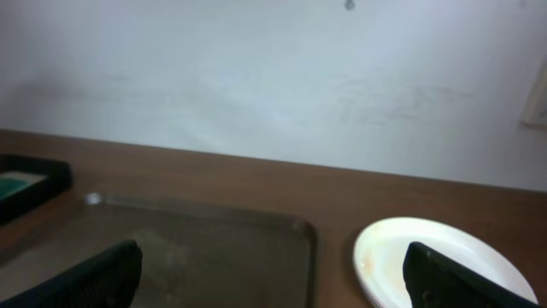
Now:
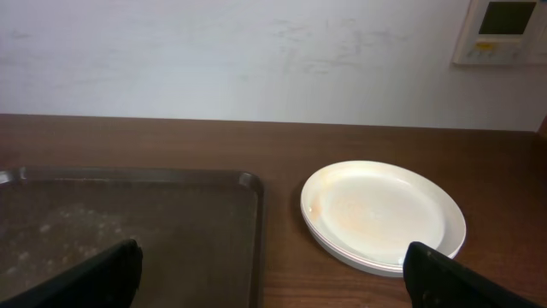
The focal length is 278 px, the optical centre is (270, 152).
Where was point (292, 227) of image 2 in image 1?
[344, 281]
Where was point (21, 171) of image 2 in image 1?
[108, 195]
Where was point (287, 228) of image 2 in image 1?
[339, 282]
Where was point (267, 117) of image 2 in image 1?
[320, 162]
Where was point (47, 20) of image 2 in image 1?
[141, 67]
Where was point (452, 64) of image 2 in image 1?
[521, 123]
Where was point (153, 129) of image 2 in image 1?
[215, 164]
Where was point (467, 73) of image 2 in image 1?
[540, 133]
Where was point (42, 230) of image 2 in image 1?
hidden
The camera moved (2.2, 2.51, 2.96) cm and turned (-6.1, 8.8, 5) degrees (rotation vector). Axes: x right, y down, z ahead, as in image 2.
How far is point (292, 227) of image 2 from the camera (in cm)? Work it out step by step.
Same point in image 1: (344, 281)
Lens distortion: small
Without the rotation = (344, 281) rotated by (6.1, -8.8, -5) degrees = (307, 239)
Shift in x = 307 − 292 = 15 px
Pixels from centre = 307 − 270 = 37 px
Depth = (focal length × move right − pixels from centre × move ahead) / shift = (278 × 2.2 − 37 × 2.96) / 15 = (611.6 − 109.52) / 15 = 502.08 / 15 = 33.5 cm
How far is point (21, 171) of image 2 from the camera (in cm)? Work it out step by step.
Same point in image 1: (108, 195)
Lens distortion: small
Without the rotation = (108, 195) rotated by (6.1, -8.8, -5) degrees = (51, 185)
Shift in x = 51 − 21 = 30 px
Pixels from centre = 51 − 270 = -219 px
Depth = (focal length × move right − pixels from centre × move ahead) / shift = (278 × 2.2 − (-219) × 2.96) / 30 = (611.6 − (-648.24)) / 30 = 1259.84 / 30 = 42.0 cm
